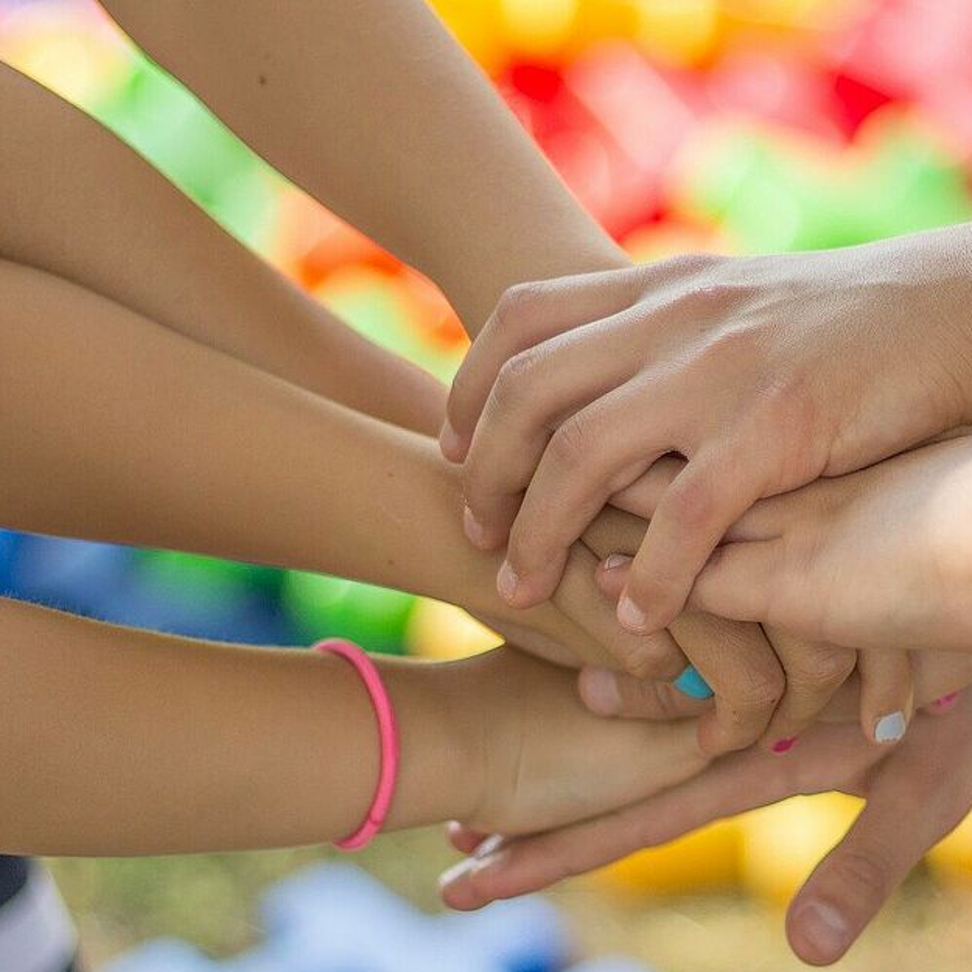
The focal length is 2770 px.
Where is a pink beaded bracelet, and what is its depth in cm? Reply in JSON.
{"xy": [381, 742], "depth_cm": 79.8}
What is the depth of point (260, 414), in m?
0.79
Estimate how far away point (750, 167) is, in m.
1.38
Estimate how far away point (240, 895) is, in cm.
116.8
